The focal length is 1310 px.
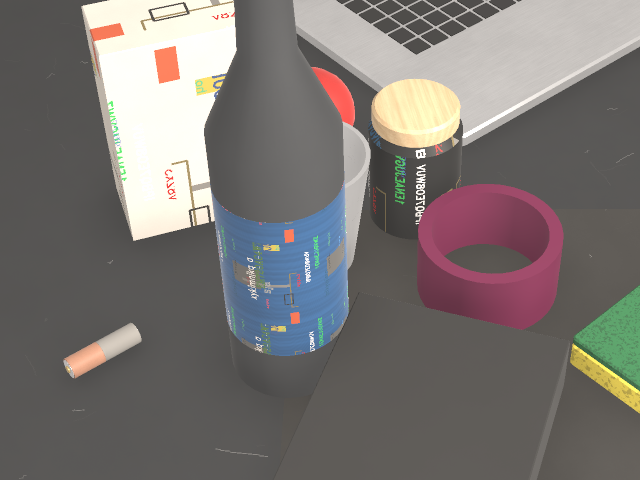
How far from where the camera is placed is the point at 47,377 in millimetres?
835

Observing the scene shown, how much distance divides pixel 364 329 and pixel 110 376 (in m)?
0.168

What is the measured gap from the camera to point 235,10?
0.654 metres

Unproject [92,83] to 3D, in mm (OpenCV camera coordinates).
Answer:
(-184, -127, 1057)

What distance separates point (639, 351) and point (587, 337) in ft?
0.106

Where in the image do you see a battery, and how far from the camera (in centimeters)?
(102, 350), 83.3 centimeters

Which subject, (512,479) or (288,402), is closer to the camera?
(512,479)

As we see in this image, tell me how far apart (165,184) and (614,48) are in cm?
39.0

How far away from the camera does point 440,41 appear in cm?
106.0

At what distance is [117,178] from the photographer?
92.4 centimetres

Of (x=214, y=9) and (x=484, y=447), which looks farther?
(x=214, y=9)

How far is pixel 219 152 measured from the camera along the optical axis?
694 millimetres

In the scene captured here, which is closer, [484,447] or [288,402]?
[484,447]

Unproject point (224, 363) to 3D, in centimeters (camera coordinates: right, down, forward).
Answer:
(-6.1, 7.9, 83.9)

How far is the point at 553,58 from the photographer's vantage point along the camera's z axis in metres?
1.039

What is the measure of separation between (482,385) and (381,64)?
1.188ft

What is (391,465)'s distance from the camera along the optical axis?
723 millimetres

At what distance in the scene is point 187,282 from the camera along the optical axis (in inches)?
35.11
